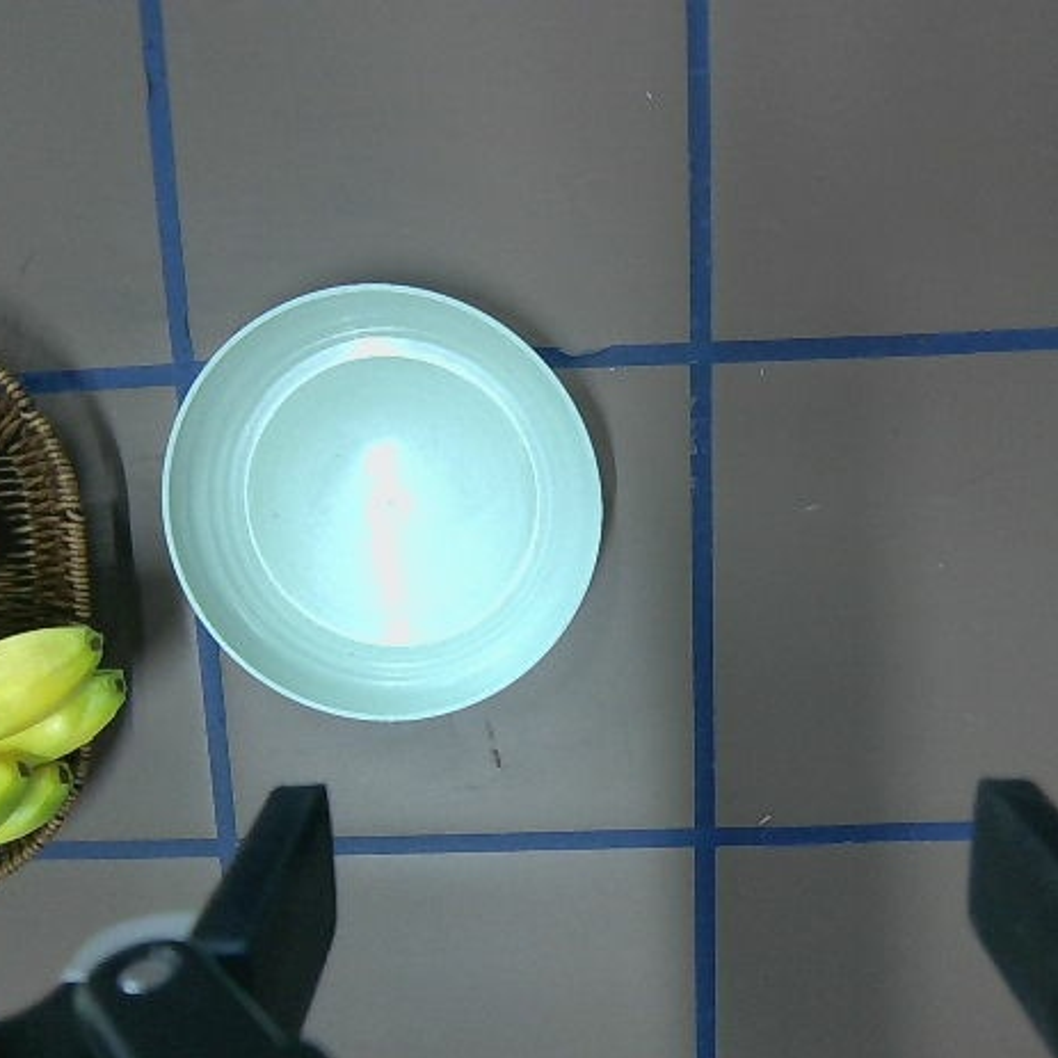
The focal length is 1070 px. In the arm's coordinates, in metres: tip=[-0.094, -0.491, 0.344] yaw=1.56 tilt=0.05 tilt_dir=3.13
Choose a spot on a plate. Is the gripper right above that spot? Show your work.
Plate: at (385, 481)
Spot straight below the gripper: (615, 509)
Error right in the picture ≈ -0.106 m
Error up in the picture ≈ 0.016 m
Picture right, in the arm's axes = (cos(yaw), sin(yaw)) = (cos(1.56), sin(1.56)) = (0.011, 1.000)
Picture up, in the arm's axes = (-sin(yaw), cos(yaw)) = (-1.000, 0.011)
Move = error right · picture right + error up · picture up = -0.106 · (0.011, 1.000) + 0.016 · (-1.000, 0.011) = (-0.017, -0.106) m
Goal = tip + move = (-0.094, -0.491) + (-0.017, -0.106) = (-0.111, -0.597) m
Distance to move = √((-0.017)² + (-0.106)²) = 0.107 m
Lined up (within 0.02 m)? 0.107 ≥ 0.02, so no
